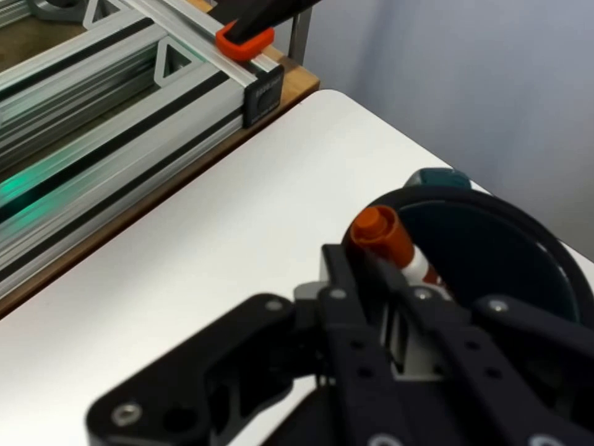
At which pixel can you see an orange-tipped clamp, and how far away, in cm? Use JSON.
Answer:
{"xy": [247, 48], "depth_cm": 30.5}

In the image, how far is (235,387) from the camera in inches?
4.09

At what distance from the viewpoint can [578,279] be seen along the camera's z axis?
0.19 metres

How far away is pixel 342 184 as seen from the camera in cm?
31.3

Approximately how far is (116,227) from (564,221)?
991 mm

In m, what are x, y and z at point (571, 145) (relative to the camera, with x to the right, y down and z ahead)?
(0.516, -0.147, 0.892)

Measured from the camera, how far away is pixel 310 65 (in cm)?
119.9

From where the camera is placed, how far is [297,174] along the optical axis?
31.2 cm

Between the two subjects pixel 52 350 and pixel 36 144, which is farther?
pixel 36 144

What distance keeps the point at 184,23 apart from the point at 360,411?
1.032ft

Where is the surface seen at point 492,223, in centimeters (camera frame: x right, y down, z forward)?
(8.8, 0.0, 21.1)

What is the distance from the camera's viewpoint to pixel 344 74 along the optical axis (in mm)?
1145

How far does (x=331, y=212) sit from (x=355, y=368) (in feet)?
0.70

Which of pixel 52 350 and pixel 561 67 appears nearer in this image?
pixel 52 350

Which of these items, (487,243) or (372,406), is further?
(487,243)

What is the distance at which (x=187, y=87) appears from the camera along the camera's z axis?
290mm

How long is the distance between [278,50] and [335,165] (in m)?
0.13

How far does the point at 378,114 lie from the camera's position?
3.771 feet
